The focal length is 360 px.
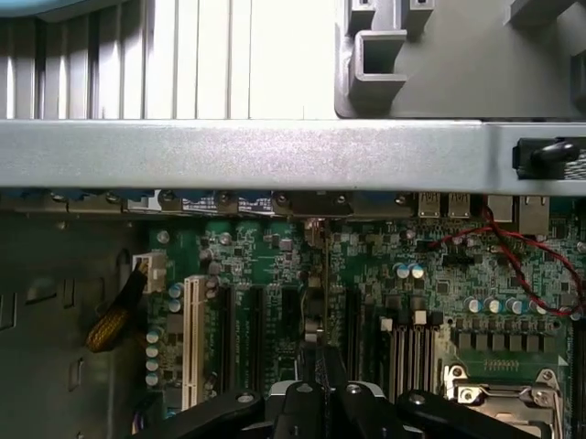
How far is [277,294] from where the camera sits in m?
0.237

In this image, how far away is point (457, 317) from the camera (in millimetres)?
230

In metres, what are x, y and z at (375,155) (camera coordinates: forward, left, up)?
(0.083, -0.019, 0.016)

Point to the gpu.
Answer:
(325, 305)

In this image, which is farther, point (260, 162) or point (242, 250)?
point (242, 250)

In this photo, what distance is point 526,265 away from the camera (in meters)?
0.228

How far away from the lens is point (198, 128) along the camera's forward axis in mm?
85

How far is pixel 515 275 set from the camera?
22.7 centimetres

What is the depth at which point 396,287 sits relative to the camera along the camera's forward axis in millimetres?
233

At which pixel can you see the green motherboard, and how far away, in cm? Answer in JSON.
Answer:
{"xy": [385, 266], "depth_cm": 23.2}

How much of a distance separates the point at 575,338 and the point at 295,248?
7.37 inches

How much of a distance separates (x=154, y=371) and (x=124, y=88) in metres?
0.201

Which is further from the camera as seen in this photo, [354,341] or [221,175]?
[354,341]

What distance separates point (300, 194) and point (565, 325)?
0.694ft

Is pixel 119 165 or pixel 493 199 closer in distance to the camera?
pixel 119 165

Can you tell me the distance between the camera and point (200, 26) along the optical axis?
258mm

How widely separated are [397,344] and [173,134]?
0.195 metres

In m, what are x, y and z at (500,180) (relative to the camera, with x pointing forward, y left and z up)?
(0.083, -0.048, 0.010)

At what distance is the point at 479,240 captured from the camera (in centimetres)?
22.9

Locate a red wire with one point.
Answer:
[512,260]
